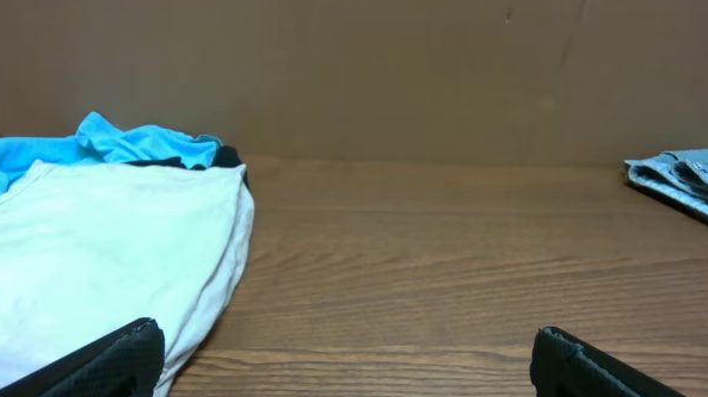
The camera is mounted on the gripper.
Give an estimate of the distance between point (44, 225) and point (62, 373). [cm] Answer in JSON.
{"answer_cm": 34.9}
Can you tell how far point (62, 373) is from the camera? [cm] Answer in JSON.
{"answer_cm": 6.4}
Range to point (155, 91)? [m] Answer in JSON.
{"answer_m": 0.546}
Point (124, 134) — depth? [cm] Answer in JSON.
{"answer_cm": 53.1}
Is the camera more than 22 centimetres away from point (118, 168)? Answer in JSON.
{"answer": true}
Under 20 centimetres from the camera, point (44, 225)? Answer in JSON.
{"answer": false}
